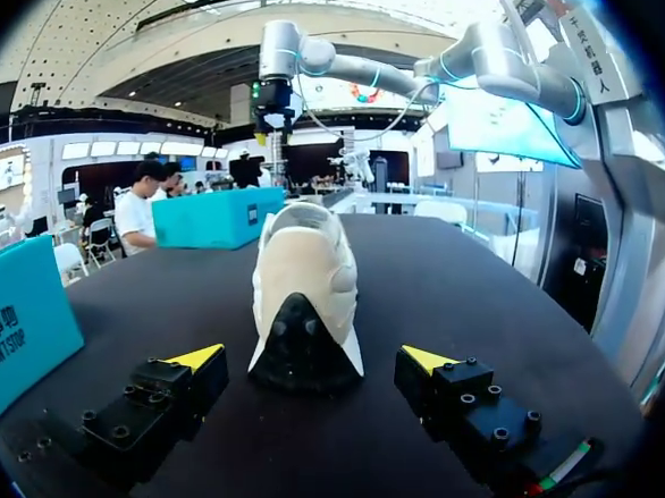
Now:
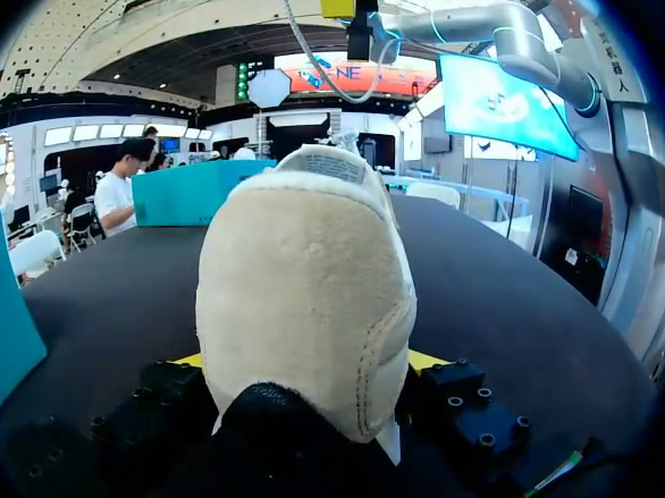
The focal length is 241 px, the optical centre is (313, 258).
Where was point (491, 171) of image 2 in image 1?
[503, 184]
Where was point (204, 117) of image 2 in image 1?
[220, 136]
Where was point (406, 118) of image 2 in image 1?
[418, 134]
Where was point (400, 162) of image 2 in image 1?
[414, 179]
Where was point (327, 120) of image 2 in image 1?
[340, 139]
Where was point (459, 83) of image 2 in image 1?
[461, 99]
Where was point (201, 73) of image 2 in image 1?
[215, 91]
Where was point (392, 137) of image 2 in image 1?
[405, 154]
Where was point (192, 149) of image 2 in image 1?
[208, 167]
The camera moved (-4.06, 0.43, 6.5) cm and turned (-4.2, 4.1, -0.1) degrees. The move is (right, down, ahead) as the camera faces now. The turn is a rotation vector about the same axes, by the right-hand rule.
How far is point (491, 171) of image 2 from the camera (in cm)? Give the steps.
Match in image 1: (503, 184)
Lens distortion: too large to triangulate
Estimated depth ≈ 305.5 cm
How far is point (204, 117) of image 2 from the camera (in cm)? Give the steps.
Match in image 1: (220, 136)
Lens distortion: too large to triangulate
Estimated depth ≈ 621.5 cm
